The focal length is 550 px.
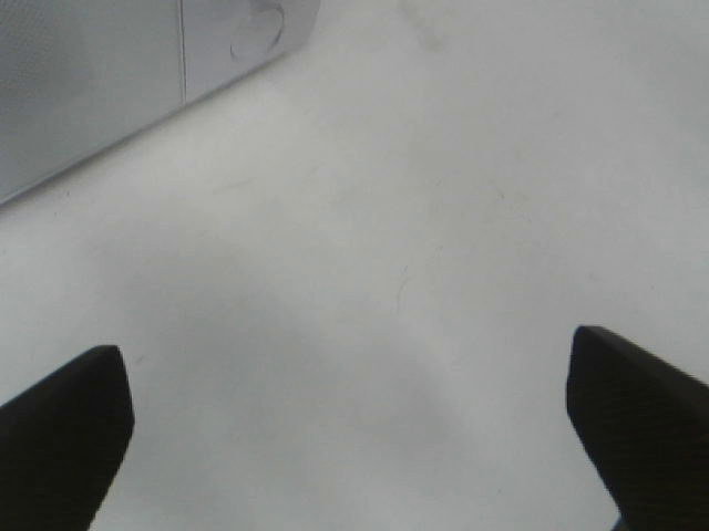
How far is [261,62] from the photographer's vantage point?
0.326 m

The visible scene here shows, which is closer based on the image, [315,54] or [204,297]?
[204,297]

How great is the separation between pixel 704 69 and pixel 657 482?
0.476 m

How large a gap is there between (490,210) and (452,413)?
12.9 centimetres

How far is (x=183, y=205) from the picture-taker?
0.985 feet

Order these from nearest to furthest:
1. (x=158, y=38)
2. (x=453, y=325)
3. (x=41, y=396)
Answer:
(x=41, y=396) → (x=158, y=38) → (x=453, y=325)

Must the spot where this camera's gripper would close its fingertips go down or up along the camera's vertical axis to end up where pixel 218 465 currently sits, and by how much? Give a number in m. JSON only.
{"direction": "down", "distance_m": 0.071}

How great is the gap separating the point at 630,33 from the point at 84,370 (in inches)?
19.24

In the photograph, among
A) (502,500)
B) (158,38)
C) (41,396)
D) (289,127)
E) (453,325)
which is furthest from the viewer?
(289,127)

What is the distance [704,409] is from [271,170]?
0.875ft

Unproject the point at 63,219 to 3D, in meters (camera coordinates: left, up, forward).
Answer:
(0.147, 0.011, 0.282)

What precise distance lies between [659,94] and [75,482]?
0.468 meters

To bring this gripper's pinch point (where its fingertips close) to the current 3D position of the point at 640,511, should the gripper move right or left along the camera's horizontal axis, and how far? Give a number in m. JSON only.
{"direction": "right", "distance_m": 0.051}

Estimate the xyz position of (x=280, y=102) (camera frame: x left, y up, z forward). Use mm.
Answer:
(45, 87, 342)

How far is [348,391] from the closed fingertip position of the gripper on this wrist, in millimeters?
165

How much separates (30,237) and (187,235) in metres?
0.074

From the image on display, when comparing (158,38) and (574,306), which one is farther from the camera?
(574,306)

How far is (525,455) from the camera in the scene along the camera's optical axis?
0.288m

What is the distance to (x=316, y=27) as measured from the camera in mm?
374

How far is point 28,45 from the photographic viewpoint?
202 mm

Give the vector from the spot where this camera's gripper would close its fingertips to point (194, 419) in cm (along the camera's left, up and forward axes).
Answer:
(7.4, -5.2, 13.7)

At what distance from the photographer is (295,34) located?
32.9 cm

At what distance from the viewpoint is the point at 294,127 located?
1.105ft

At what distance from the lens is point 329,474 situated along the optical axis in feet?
0.860

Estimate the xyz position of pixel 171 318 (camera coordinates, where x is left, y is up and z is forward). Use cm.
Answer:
(9.1, -3.8, 27.4)

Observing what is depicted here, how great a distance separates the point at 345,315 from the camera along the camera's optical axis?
0.295 m

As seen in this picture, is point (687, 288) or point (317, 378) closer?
point (317, 378)
